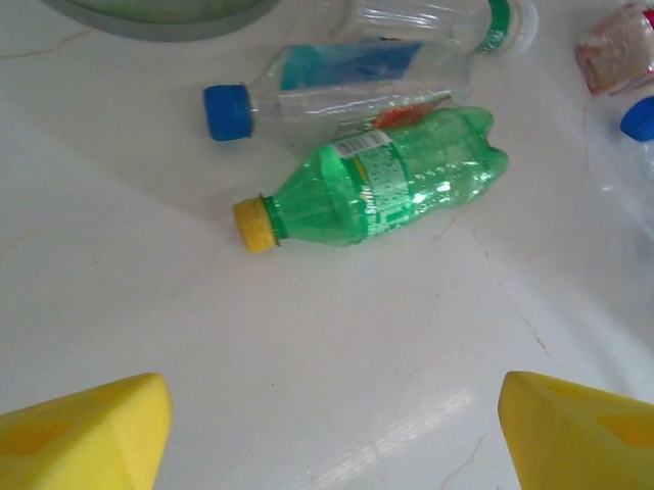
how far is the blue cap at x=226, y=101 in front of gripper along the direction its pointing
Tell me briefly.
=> 15.8 cm.
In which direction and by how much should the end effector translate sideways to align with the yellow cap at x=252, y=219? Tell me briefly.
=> 4.2 cm left, more or less.
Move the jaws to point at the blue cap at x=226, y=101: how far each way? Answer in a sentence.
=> 5.7 cm left and 4.8 cm up should do it.
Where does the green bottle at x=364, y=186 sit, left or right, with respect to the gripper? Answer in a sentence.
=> I'm going with right.
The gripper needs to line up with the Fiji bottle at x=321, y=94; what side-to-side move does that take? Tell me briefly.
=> Looks like 0.6 cm left.
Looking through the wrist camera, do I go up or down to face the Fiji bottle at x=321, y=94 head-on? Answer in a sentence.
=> Go up to aim at the Fiji bottle at x=321, y=94.
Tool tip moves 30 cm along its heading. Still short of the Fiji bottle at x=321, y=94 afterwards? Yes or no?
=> no
